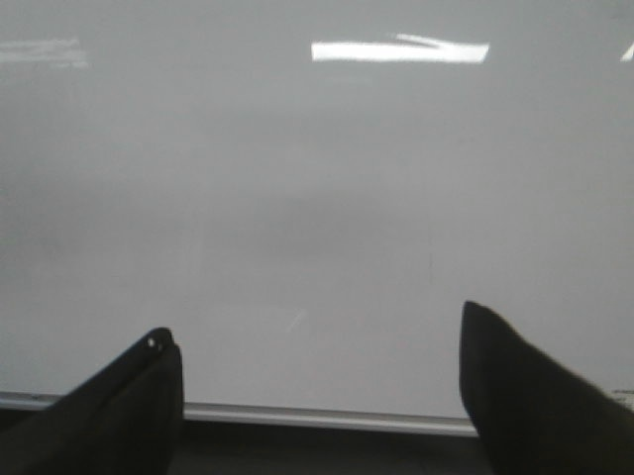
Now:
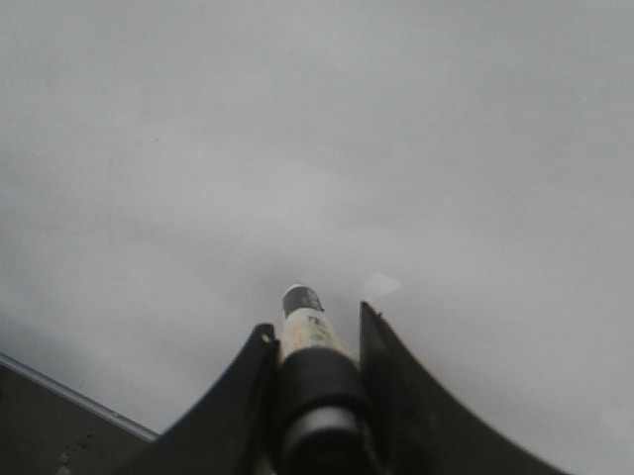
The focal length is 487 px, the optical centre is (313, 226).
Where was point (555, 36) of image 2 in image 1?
out of view
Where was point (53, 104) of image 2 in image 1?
out of view
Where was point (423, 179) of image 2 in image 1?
[244, 20]
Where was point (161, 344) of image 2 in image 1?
[69, 278]
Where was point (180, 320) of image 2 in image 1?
[83, 238]
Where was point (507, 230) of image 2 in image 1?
[309, 38]
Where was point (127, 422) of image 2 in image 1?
[46, 401]
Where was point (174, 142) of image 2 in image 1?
[49, 56]
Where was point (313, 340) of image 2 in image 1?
moved
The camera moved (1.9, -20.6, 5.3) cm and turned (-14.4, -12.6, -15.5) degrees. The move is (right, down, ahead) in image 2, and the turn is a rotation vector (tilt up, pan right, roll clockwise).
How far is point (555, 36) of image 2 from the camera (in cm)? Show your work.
Same point in image 1: out of view, so can't triangulate
Estimated depth ≈ 20.5 cm
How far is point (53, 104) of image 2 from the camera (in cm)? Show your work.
Same point in image 1: out of view, so can't triangulate
Estimated depth ≈ 32.1 cm
